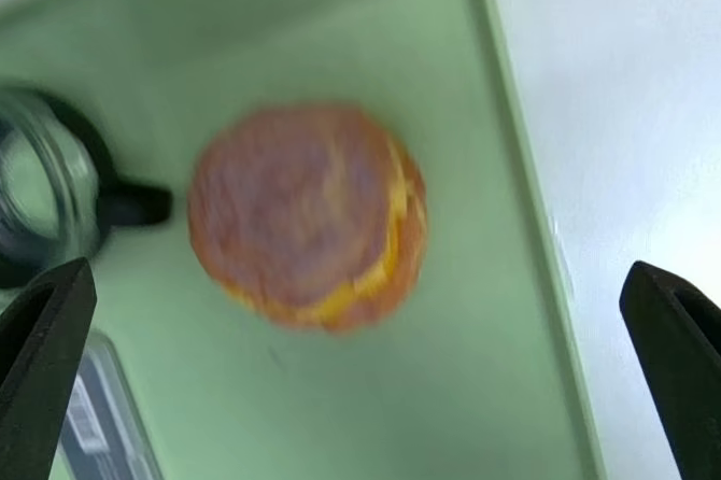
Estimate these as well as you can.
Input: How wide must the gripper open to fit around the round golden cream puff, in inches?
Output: 2.9 inches.
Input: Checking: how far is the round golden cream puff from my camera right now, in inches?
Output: 8.0 inches.
